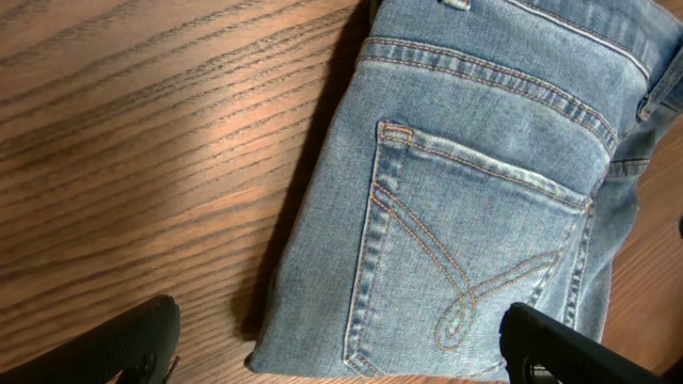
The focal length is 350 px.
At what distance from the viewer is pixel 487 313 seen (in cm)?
19.0

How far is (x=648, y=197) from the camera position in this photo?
1.073 ft

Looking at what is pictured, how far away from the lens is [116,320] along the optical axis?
7.5cm

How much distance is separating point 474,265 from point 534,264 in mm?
40

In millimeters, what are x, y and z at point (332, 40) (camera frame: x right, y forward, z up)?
(-5, 173, 77)

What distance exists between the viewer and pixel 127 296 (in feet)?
0.507

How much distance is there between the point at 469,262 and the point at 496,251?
0.017 metres

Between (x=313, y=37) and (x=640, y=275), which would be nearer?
(x=313, y=37)

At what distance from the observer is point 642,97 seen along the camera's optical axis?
208 millimetres

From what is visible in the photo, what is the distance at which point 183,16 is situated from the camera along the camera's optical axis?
145 millimetres

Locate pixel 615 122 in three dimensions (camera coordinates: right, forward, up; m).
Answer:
(0.150, 0.188, 0.039)

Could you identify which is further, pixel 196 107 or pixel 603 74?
pixel 603 74

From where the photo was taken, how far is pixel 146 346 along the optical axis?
0.081 m

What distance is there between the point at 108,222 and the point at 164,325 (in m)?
0.082

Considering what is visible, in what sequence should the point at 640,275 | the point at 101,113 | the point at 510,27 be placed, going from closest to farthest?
the point at 101,113 → the point at 510,27 → the point at 640,275

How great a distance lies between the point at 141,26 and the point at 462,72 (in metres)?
0.140

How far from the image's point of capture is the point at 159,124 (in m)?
0.148

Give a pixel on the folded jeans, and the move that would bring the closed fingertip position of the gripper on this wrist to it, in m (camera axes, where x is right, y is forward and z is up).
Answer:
[470, 202], offset (0.064, 0.076, 0.029)
